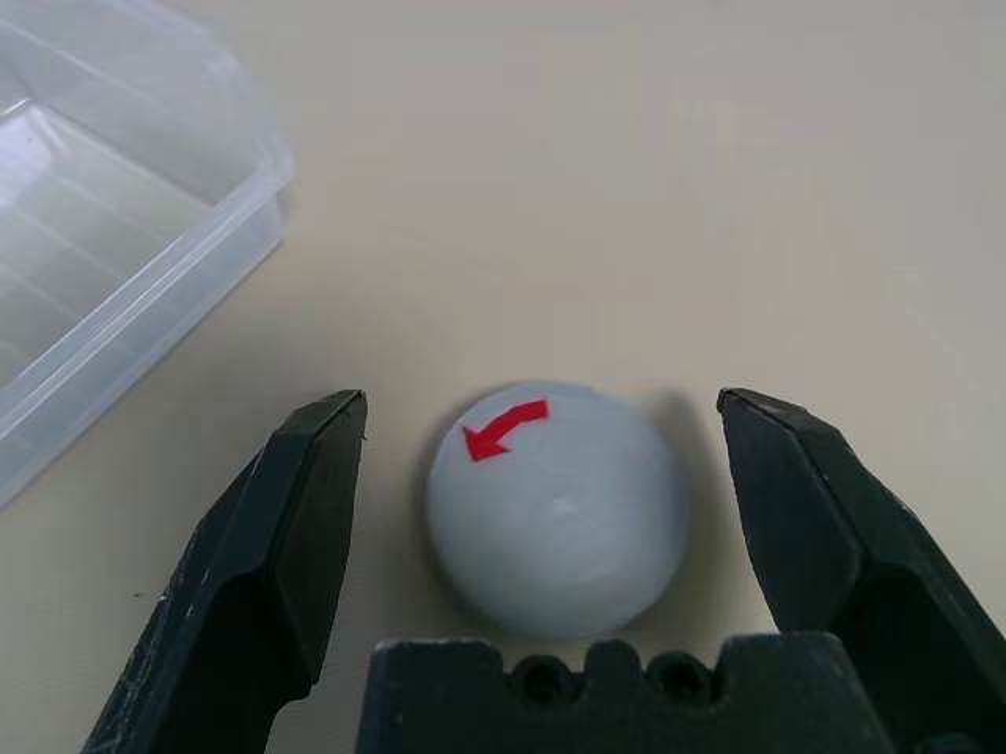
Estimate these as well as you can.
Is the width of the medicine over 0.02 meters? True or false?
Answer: True.
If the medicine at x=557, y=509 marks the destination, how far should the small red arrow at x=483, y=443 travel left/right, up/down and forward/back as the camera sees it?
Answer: Right 0.014 meters, down 0.012 meters, back 0.008 meters.
